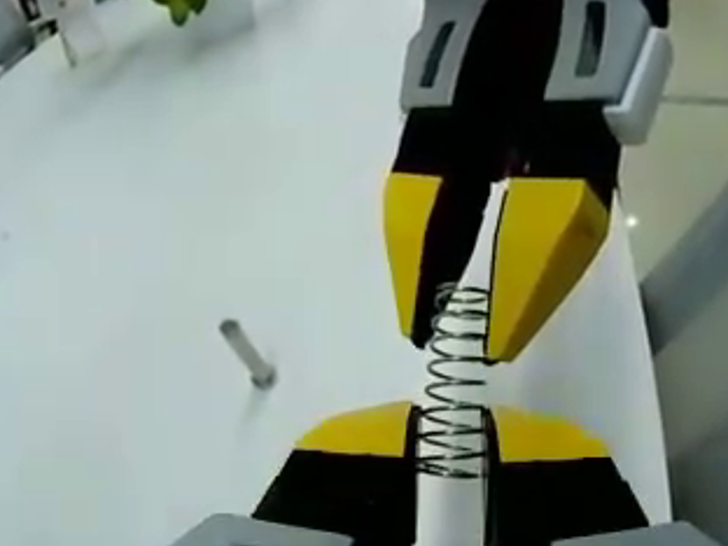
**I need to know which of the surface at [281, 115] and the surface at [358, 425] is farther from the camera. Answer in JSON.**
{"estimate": "surface at [281, 115]"}

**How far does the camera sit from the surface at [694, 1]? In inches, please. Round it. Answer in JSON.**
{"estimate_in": 91}

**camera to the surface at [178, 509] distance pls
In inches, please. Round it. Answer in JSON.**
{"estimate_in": 10}

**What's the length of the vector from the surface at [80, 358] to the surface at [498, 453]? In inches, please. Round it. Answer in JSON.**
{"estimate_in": 14}

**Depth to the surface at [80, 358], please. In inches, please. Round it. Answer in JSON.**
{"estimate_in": 13}

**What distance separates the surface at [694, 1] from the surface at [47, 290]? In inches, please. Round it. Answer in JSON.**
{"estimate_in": 140}

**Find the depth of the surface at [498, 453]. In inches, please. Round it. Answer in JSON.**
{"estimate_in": 3}

